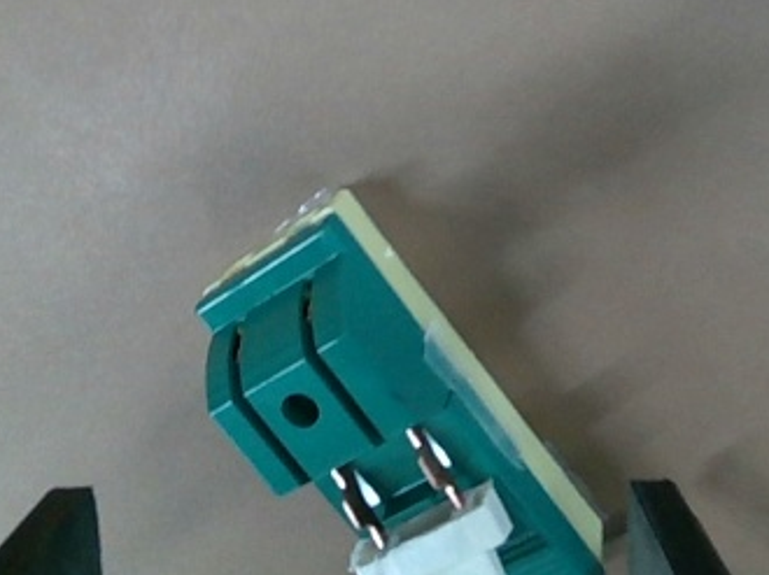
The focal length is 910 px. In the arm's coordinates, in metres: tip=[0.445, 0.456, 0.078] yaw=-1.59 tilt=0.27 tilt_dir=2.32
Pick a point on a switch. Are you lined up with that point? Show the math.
Switch: at (350, 378)
Where the gripper would land: (412, 379)
Gap right in the picture ≈ -0.012 m
Gap up in the picture ≈ 0.004 m
Picture right, in the arm's axes = (cos(yaw), sin(yaw)) = (cos(-1.59), sin(-1.59)) = (-0.019, -1.000)
Picture up, in the arm's axes = (-sin(yaw), cos(yaw)) = (1.000, -0.019)
Move = gap right · picture right + gap up · picture up = -0.012 · (-0.019, -1.000) + 0.004 · (1.000, -0.019) = (0.004, 0.012) m
Target = tip + move = (0.445, 0.456) + (0.004, 0.012) = (0.449, 0.468) m
Distance to move = √(0.004² + 0.012²) = 0.013 m
Lined up (within 0.02 m)? 0.013 < 0.02, so yes
